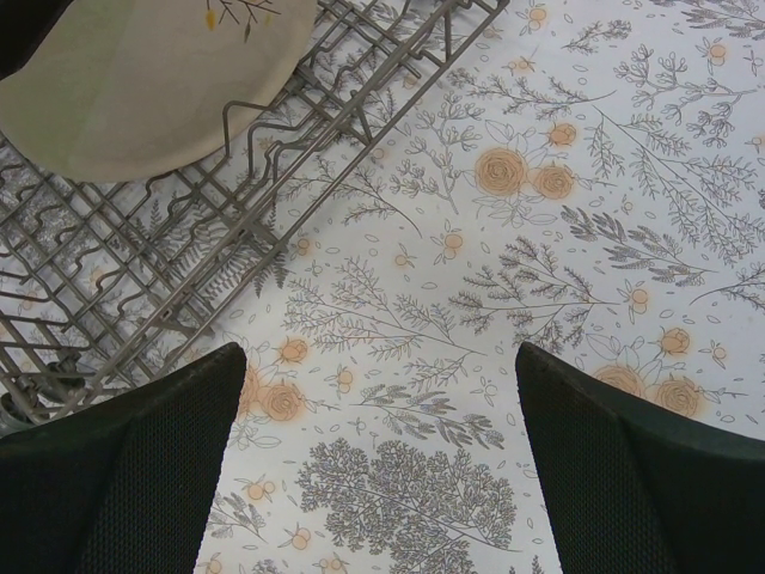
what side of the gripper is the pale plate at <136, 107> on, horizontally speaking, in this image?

left

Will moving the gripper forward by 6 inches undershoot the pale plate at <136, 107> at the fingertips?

Yes

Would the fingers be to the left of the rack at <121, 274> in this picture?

No

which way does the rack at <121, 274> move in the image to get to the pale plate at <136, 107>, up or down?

up

